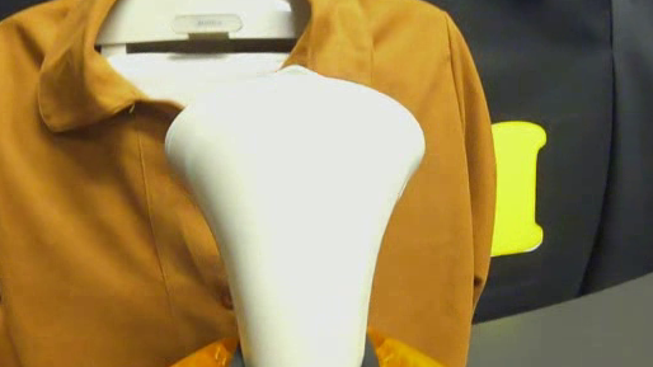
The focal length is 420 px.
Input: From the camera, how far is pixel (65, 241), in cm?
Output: About 22.3 centimeters.
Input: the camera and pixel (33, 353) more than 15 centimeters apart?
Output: yes
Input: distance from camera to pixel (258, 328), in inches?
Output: Roughly 4.5 inches from the viewpoint.
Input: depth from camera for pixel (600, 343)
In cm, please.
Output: Looks like 34.9 centimeters.
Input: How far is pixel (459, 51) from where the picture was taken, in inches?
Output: Somewhere near 12.2 inches.
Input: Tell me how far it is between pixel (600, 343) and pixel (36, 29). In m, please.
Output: Looks like 0.618 meters.
